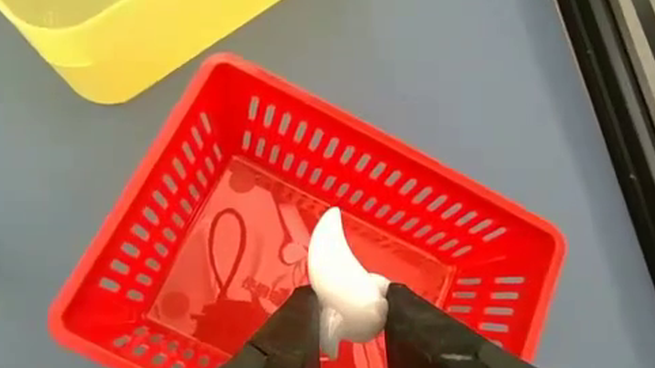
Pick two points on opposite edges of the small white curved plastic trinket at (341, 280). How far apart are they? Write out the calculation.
True size ≈ 1.7 cm
Endpoints: (312, 286), (379, 274)
Size in the image = √((379 - 312)² + (286 - 274)²) = 68 px
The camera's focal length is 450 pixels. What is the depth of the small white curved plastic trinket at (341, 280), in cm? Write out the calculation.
Distance from the camera = focal length · true size / size in the image = 450 · 1.7 / 68 = 11.2 cm
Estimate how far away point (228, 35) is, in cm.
22.4
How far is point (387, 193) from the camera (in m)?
0.186
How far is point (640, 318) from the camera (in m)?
0.233
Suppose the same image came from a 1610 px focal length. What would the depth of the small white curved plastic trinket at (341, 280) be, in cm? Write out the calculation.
Distance from the camera = focal length · true size / size in the image = 1610 · 1.7 / 68 = 40.2 cm
